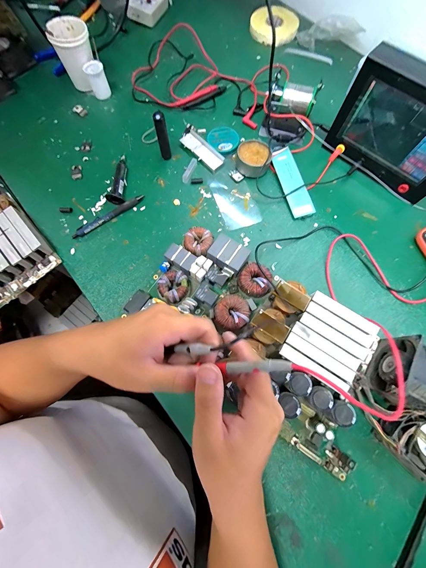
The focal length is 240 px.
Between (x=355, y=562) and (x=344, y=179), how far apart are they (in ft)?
1.84

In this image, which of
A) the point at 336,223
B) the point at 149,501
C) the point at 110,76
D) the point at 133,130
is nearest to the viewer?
the point at 149,501

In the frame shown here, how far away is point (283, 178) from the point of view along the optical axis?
441 millimetres

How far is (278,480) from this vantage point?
1.023ft

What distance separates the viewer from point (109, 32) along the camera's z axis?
1.897 feet

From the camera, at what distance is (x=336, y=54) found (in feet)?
1.81

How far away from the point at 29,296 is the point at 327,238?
1.06 m

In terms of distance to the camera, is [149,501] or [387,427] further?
[387,427]

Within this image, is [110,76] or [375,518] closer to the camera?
[375,518]

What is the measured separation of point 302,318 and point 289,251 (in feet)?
0.41

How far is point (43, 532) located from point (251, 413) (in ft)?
0.61

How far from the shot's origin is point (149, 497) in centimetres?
27.0

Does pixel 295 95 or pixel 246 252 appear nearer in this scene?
pixel 246 252

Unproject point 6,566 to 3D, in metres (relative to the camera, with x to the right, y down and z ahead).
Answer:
(-0.137, 0.188, 0.160)

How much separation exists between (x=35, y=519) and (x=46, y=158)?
0.54m

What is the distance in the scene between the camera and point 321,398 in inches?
12.14

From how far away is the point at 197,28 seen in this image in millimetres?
587

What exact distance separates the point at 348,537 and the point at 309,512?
50mm

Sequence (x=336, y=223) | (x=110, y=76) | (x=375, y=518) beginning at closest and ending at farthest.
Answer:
(x=375, y=518) → (x=336, y=223) → (x=110, y=76)

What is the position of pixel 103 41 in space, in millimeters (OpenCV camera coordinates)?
(-259, -577, 571)

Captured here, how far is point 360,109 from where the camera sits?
390mm

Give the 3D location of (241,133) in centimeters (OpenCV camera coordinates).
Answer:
(5.9, -30.9, 49.4)

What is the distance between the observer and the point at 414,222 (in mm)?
425
